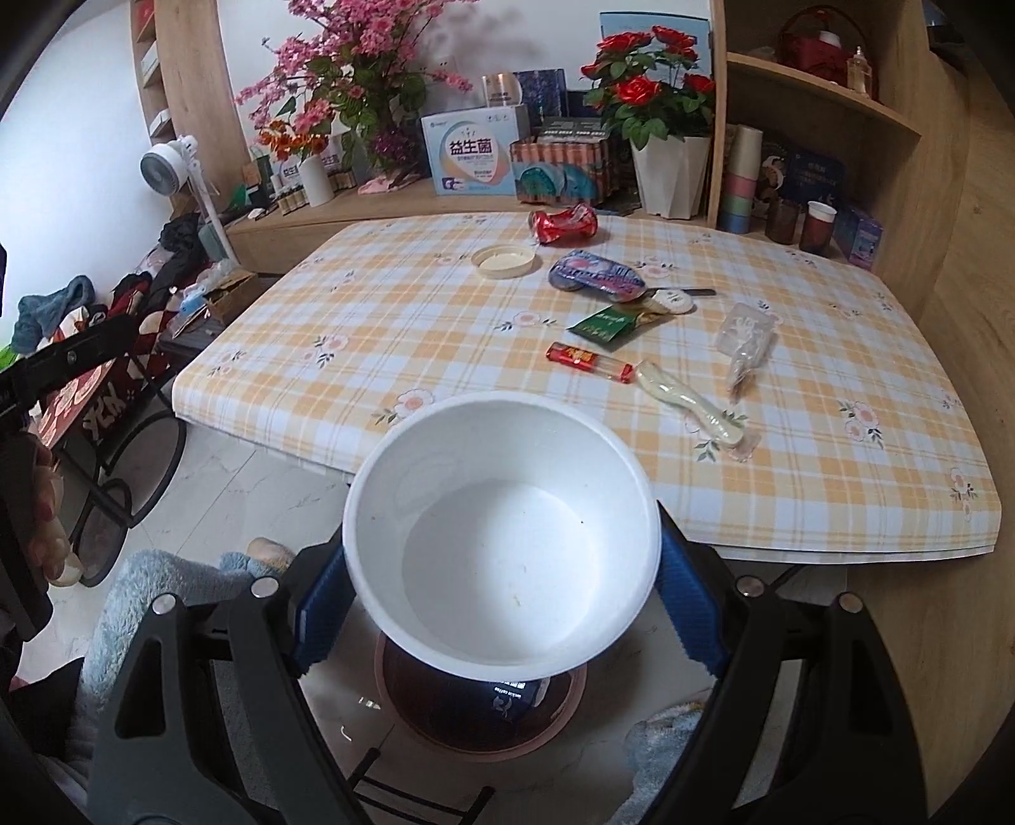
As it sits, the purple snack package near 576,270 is 2.8 cm tall.
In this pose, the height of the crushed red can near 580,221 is 5.2 cm.
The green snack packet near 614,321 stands 1.9 cm high.
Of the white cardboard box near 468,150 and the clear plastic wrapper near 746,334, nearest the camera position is the clear plastic wrapper.
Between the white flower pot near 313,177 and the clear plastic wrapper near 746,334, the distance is 142.8 cm.
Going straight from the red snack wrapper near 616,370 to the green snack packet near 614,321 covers 6.6 cm.
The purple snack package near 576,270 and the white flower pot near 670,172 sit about 39.7 cm from each other.
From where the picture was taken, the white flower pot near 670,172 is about 61.6 cm away.
